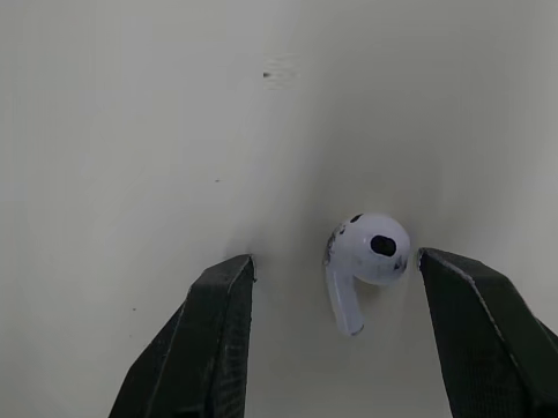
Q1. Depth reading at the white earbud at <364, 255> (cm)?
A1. 9.5

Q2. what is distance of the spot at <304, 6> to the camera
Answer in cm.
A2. 9.1

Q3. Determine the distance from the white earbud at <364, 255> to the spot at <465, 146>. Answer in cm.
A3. 3.3

